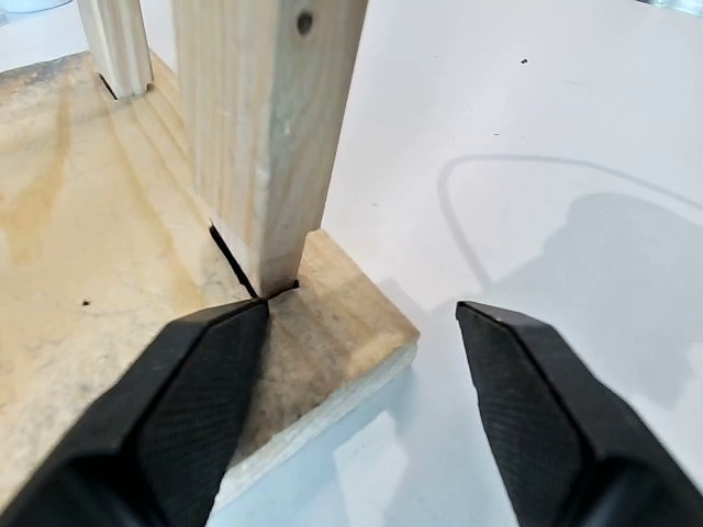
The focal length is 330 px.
Depth-wise, of the seat seen at x=99, y=273 and the corner leg seen at x=276, y=133, the nearer is the corner leg.
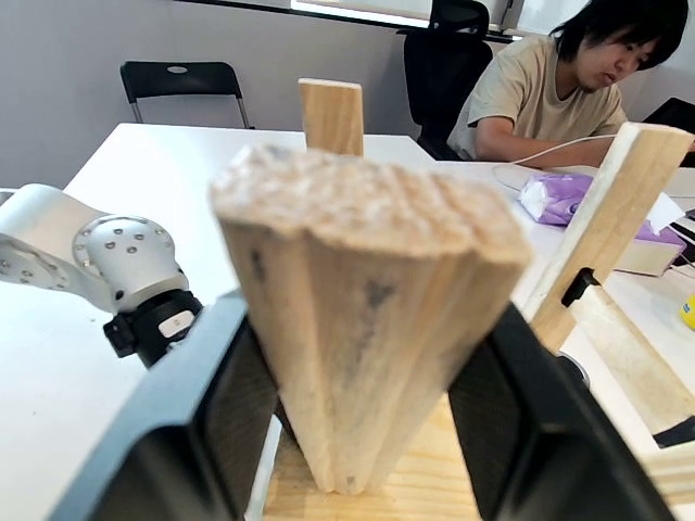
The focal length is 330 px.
Depth-wise, of the leg seen at x=358, y=327 and the point at x=570, y=200, the nearer is the leg seen at x=358, y=327.
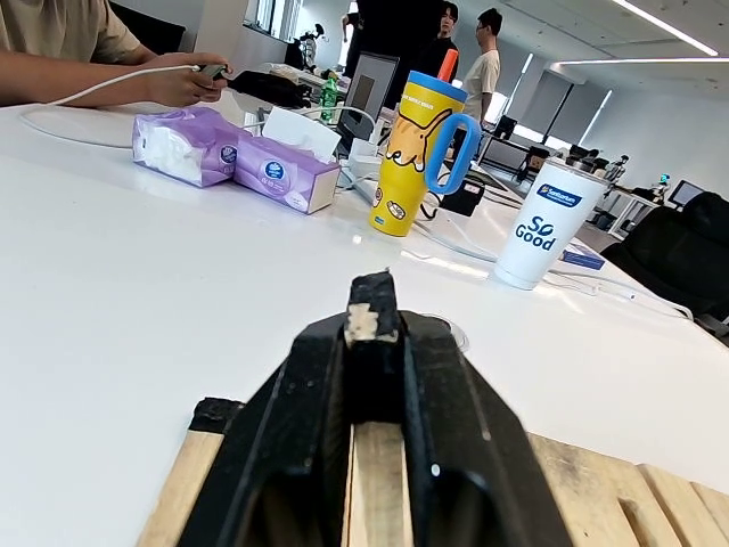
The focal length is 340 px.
Depth-wise, of the point at x=359, y=100 and the bar seen at x=370, y=323, the nearer is the bar seen at x=370, y=323.
